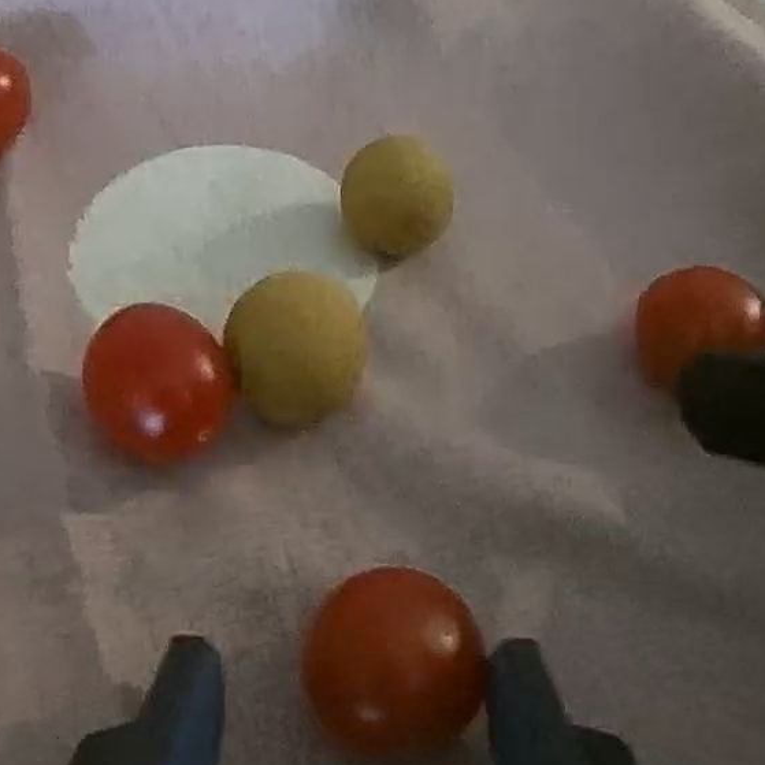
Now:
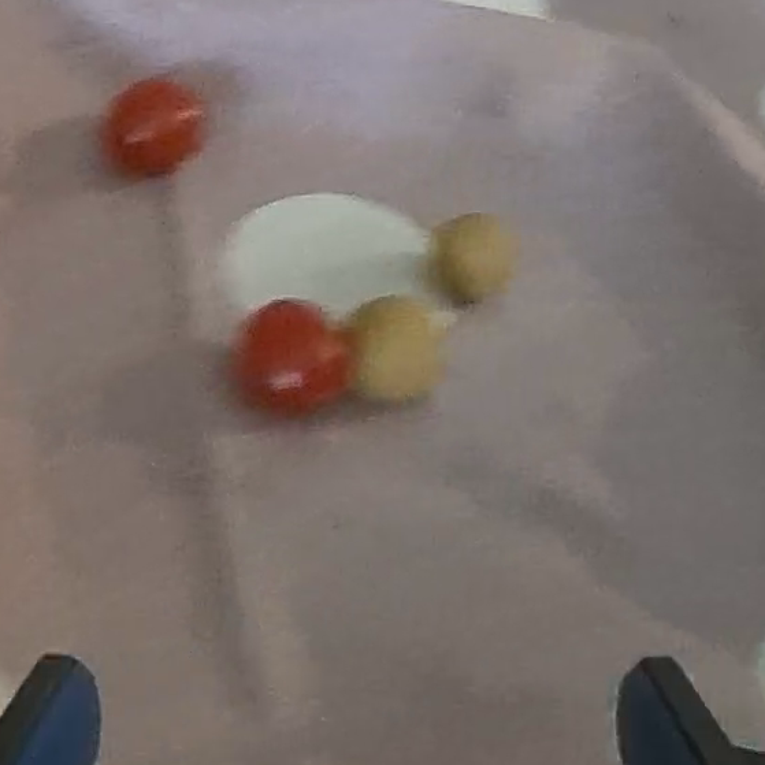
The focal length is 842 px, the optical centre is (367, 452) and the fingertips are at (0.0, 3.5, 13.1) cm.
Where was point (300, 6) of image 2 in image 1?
out of view
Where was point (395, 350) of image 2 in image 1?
[300, 345]
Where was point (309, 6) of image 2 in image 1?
out of view
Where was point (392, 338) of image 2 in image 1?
[293, 330]
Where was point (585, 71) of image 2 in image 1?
out of view
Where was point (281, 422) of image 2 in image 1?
[157, 474]
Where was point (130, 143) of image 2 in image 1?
out of view
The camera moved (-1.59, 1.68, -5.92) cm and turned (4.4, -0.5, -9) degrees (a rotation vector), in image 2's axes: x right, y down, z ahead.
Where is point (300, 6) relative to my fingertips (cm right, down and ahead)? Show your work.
Match in image 1: out of view, so can't triangulate
Estimated depth ≈ 26.0 cm
Right of the camera ≈ -2.3 cm
Down from the camera ≈ -15.3 cm
Offset = (right, down, depth) - fingertips = (-2.3, -15.3, 26.0) - (0.0, 3.5, 13.1) = (-2.3, -18.8, 12.9) cm
Between the fingers? no
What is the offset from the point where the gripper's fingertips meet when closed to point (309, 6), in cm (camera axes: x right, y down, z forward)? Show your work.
Match in image 1: out of view, so can't triangulate
Estimated depth ≈ 26.1 cm
Right of the camera ≈ -2.0 cm
Down from the camera ≈ -15.4 cm
Offset = (right, down, depth) - fingertips = (-2.0, -15.4, 26.1) - (0.0, 3.5, 13.1) = (-2.0, -18.9, 13.0) cm
Between the fingers? no
